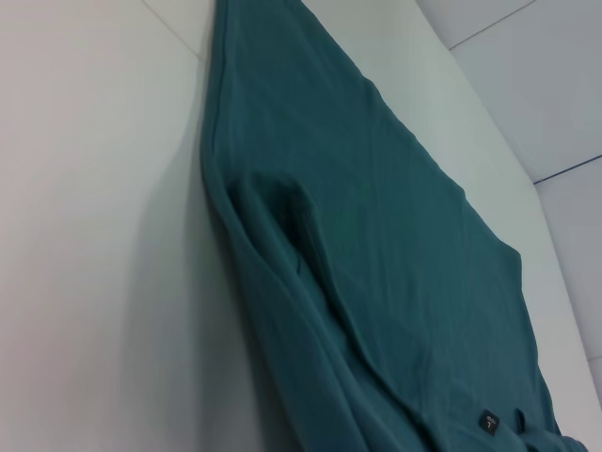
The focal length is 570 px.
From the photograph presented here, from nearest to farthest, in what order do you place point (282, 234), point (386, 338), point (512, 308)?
point (282, 234) → point (386, 338) → point (512, 308)

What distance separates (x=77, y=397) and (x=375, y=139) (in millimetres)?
370

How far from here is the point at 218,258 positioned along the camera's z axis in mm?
267

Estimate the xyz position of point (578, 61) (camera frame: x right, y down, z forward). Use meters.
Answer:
(0.466, -0.277, 0.952)

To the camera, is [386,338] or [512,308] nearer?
[386,338]

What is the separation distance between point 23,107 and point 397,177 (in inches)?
13.99

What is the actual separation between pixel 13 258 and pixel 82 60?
10.0cm

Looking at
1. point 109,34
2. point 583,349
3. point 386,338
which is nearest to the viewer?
point 109,34

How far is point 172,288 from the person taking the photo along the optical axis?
0.24m

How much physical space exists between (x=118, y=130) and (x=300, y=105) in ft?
0.59

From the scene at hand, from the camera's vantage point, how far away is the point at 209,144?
28.6cm

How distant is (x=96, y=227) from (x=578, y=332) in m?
0.94

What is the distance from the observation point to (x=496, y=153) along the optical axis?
0.97 meters

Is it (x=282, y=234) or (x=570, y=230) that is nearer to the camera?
(x=282, y=234)

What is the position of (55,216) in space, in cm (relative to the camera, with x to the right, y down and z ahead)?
(-8.4, -0.5, 20.4)

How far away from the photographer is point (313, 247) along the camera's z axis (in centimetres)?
32.8

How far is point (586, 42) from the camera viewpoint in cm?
92.5

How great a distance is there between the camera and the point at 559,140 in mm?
1087

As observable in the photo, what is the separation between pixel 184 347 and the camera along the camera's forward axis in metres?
0.23

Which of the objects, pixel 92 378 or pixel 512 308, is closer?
pixel 92 378

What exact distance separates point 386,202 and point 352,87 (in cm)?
11.2

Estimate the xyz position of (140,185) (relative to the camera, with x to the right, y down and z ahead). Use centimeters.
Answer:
(-6.6, -1.9, 24.4)

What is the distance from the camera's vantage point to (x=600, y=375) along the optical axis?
3.060 ft
